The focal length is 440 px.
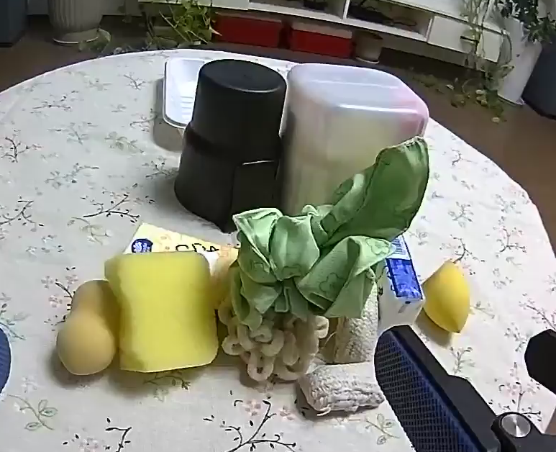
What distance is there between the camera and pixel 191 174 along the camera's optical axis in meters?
0.351

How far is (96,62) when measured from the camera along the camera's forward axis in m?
0.565

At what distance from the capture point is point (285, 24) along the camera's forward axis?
7.053 ft

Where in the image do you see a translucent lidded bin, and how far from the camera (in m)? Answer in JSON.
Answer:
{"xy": [345, 139], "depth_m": 0.317}

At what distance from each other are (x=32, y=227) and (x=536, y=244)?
0.509 m

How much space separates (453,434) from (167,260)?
0.620ft

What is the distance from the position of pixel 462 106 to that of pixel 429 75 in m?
0.358

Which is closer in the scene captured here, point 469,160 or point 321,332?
point 321,332

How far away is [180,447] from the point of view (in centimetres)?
21.5

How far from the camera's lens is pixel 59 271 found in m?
0.283

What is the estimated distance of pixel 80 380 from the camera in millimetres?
228

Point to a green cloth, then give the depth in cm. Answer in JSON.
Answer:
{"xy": [327, 258], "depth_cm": 22.6}

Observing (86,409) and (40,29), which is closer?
(86,409)

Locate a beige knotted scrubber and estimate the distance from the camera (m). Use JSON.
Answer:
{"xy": [269, 343], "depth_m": 0.247}

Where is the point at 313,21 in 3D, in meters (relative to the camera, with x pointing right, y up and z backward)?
(0.215, 1.037, -2.119)

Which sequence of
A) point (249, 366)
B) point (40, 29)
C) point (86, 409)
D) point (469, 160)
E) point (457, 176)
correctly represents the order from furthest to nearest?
1. point (40, 29)
2. point (469, 160)
3. point (457, 176)
4. point (249, 366)
5. point (86, 409)

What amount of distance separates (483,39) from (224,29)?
1443mm

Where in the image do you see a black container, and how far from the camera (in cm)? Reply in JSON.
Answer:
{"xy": [234, 139], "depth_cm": 32.4}

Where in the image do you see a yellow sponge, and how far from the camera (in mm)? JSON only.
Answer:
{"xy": [162, 318], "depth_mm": 229}

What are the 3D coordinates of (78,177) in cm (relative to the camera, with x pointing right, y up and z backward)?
(-17.6, 4.3, -36.4)

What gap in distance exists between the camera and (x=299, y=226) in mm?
225

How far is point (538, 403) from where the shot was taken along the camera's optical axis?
0.283 metres
